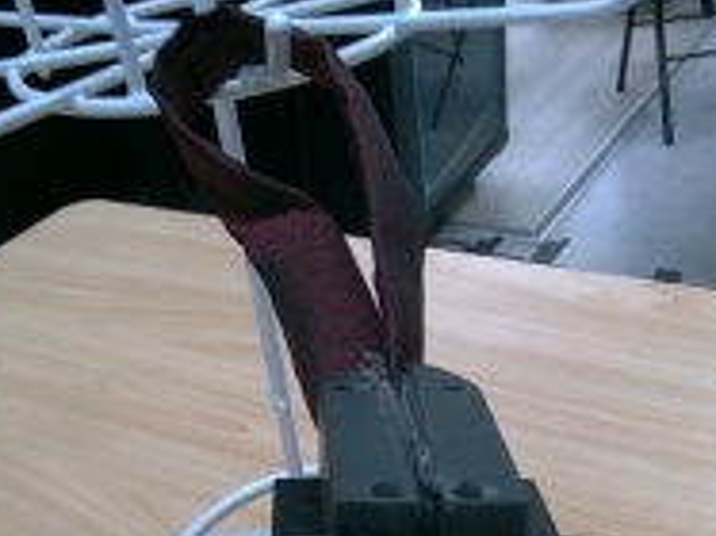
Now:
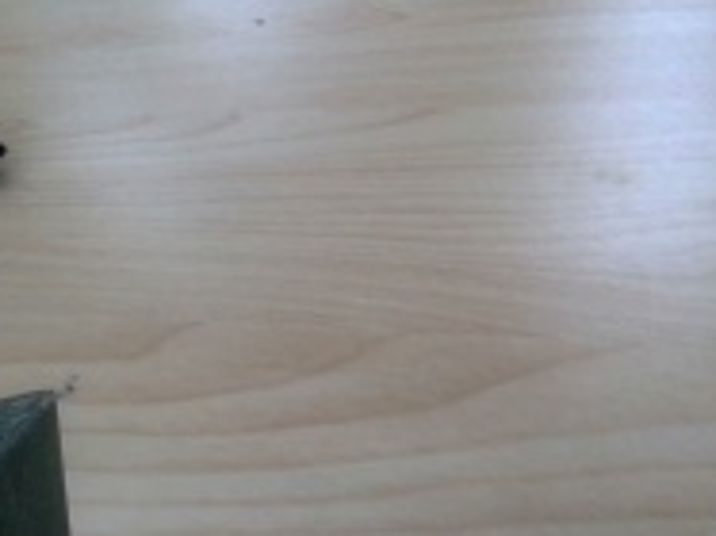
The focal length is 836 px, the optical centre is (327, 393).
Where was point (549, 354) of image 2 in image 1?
out of view
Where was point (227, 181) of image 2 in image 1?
out of view
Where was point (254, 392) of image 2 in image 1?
out of view
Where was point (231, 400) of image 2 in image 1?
out of view
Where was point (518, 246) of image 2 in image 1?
out of view
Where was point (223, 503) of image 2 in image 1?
out of view
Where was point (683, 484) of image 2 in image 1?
out of view
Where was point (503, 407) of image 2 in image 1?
out of view
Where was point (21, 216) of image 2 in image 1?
out of view
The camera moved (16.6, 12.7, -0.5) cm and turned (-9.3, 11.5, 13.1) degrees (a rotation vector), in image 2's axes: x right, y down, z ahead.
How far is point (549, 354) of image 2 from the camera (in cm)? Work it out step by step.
Match in image 1: out of view, so can't triangulate
Depth by eye ≈ 19.0 cm
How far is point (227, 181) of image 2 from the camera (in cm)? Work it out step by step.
Match in image 1: out of view, so can't triangulate
Depth by eye ≈ 25.4 cm
